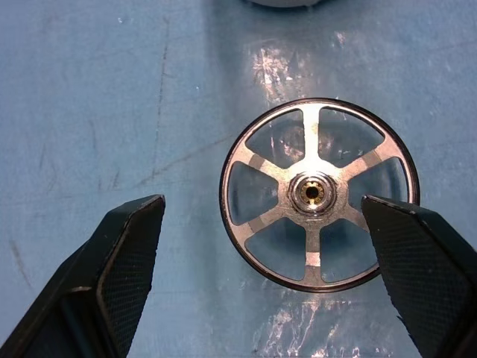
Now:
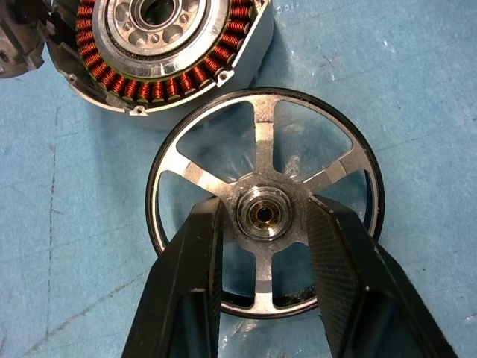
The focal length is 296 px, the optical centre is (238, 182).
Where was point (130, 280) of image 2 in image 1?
[228, 136]
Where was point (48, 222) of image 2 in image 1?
[159, 84]
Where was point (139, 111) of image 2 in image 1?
out of view
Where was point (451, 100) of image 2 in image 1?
out of view
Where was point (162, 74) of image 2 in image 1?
out of view
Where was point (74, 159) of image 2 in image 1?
[185, 31]
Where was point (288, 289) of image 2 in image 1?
moved
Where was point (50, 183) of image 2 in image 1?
[162, 50]
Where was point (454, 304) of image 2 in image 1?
out of view
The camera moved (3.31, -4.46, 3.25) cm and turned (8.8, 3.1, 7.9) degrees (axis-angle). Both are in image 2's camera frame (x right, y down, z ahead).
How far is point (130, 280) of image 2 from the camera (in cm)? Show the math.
Match in image 1: (228, 136)
Lens distortion: small
With the camera's turn undone = (228, 136) rotated by (-8.8, -3.1, -7.9) degrees = (209, 185)
Disparity in y = 185 - 280 = -95 px
Pixels from centre = 185 - 182 = 3 px
Depth = (focal length * move down - pixels from centre * move ahead) / disparity = (296 * (-4.46) - 3 * 3.25) / (-95) = (-1320.16 - 9.75) / (-95) = -1329.91 / (-95) = 14.0 cm
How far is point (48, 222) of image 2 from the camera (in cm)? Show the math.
Match in image 1: (159, 84)
Lens distortion: small
With the camera's turn undone = (159, 84) rotated by (-8.8, -3.1, -7.9) degrees = (135, 144)
Disparity in x = 135 - 48 = 87 px
Pixels from centre = 135 - 238 = -103 px
Depth = (focal length * move right - pixels from centre * move ahead) / disparity = (296 * 3.31 - (-103) * 3.25) / 87 = (979.76 - (-334.75)) / 87 = 1314.51 / 87 = 15.1 cm
